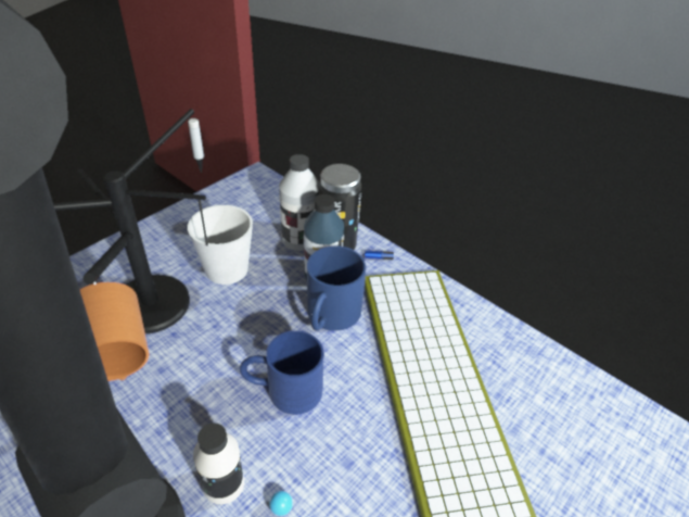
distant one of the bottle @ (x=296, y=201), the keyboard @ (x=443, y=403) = bottle
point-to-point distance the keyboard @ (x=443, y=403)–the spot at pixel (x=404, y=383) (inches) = 2.3
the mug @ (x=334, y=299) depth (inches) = 30.5
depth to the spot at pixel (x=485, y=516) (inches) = 24.2
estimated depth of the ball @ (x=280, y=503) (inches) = 23.9
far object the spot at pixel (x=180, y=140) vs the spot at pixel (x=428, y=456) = spot at pixel (x=180, y=140)
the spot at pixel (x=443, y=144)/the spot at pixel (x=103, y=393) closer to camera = spot at pixel (x=103, y=393)
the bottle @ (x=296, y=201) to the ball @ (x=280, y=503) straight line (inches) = 17.9
